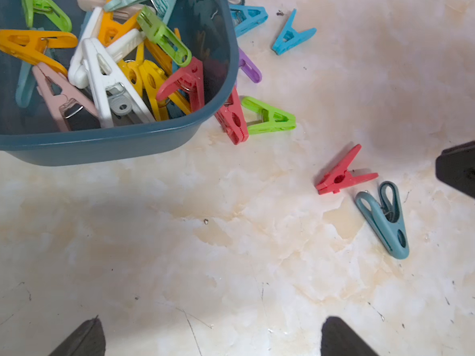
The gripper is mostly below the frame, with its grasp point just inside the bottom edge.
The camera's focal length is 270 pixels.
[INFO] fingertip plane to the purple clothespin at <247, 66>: 19.0 centimeters
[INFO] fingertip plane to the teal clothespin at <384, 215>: 13.0 centimeters
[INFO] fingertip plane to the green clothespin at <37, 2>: 16.9 centimeters
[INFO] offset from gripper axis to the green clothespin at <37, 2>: left: 12.3 centimeters; up: 11.0 centimeters
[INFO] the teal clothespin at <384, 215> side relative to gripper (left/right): right
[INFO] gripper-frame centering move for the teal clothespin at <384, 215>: right: 14.9 centimeters; down: 3.6 centimeters
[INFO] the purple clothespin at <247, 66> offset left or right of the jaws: right: 3.5 centimeters
